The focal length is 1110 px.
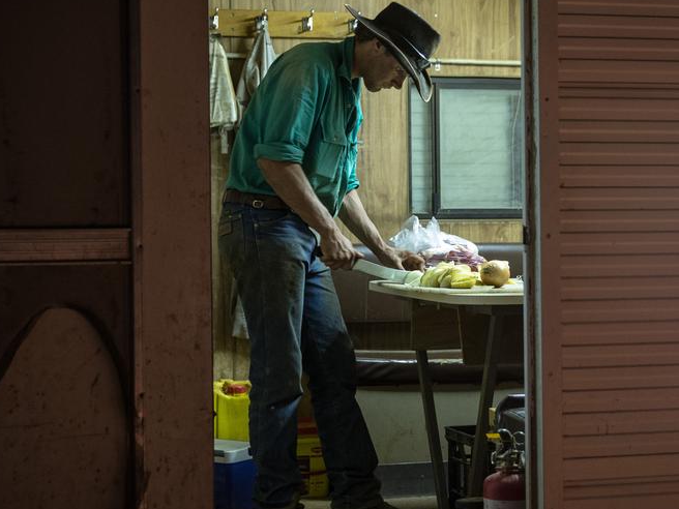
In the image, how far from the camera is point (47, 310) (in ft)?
8.99

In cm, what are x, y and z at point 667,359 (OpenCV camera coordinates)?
(91, 29, 315)

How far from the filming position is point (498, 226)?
739 centimetres

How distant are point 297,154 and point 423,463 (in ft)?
6.59

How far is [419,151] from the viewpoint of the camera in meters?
7.21

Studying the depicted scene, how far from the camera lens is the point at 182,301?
2.82 meters

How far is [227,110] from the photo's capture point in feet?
21.5

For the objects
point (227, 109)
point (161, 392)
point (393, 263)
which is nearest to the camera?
point (161, 392)

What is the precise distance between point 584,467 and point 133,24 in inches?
66.6

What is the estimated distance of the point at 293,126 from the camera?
3979 millimetres

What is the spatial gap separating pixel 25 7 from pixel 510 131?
5037mm

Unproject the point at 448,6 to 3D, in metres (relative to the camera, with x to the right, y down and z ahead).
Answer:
(0.71, -1.61, 7.21)

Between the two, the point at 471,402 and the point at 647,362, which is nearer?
the point at 647,362

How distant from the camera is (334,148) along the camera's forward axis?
420 centimetres

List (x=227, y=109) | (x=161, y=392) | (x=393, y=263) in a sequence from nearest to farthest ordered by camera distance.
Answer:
(x=161, y=392)
(x=393, y=263)
(x=227, y=109)

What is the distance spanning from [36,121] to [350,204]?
224 cm

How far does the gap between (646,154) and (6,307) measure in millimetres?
1775

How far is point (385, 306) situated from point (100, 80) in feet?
13.4

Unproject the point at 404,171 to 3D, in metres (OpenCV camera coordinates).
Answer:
(0.41, -0.54, 7.15)

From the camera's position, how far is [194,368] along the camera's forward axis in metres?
2.82

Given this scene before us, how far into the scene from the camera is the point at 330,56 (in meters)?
4.20

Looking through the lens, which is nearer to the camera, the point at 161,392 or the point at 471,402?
the point at 161,392
